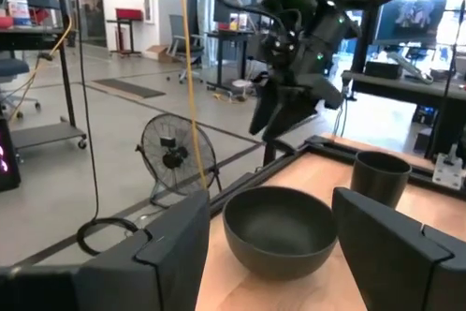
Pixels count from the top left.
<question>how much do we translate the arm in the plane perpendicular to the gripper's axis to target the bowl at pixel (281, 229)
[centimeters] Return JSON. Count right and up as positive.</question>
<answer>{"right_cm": 4.8, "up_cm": -21.2}</answer>
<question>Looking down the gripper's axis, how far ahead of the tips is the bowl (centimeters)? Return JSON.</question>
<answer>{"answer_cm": 28.1}</answer>
